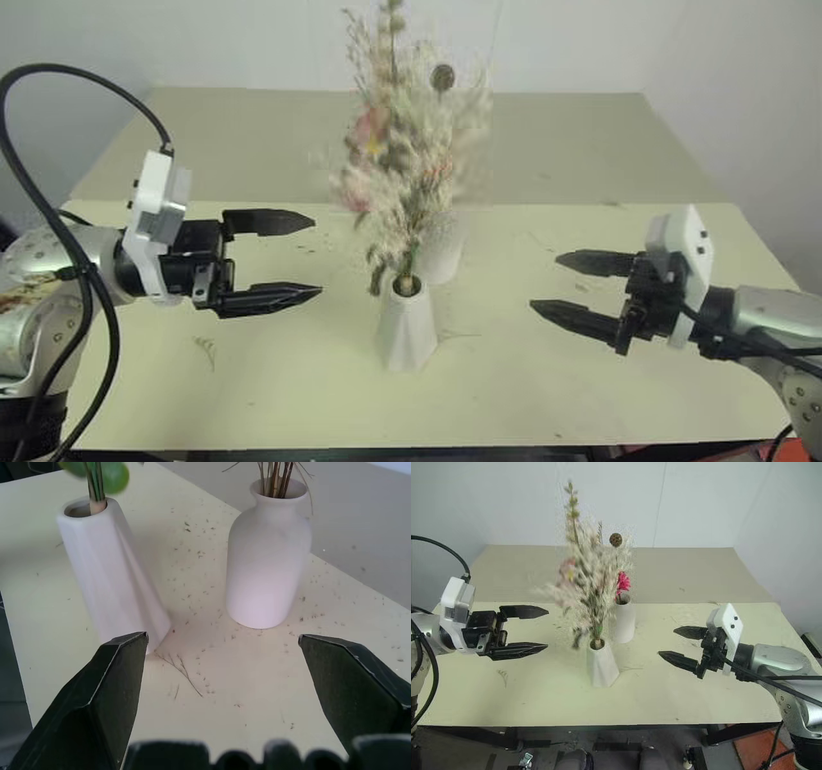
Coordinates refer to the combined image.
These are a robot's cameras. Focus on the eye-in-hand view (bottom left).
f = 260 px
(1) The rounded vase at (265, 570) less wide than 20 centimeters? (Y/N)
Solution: Y
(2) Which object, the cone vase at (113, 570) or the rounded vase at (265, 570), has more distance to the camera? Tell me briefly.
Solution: The rounded vase is farther.
